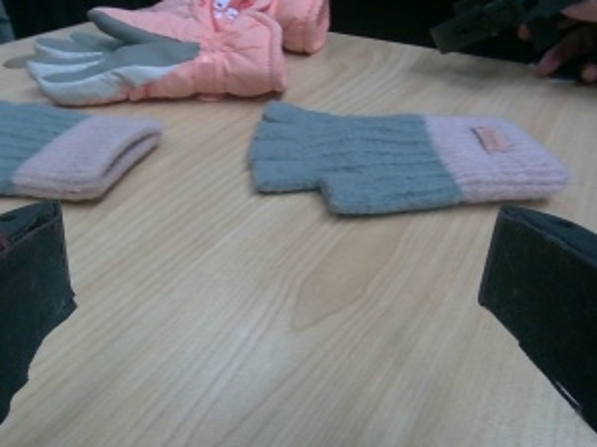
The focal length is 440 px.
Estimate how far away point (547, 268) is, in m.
0.076
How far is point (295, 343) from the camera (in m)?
0.156
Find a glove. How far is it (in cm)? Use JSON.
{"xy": [404, 162], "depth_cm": 23.4}
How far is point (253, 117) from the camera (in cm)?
31.2
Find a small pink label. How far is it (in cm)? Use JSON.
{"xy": [493, 139], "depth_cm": 24.4}
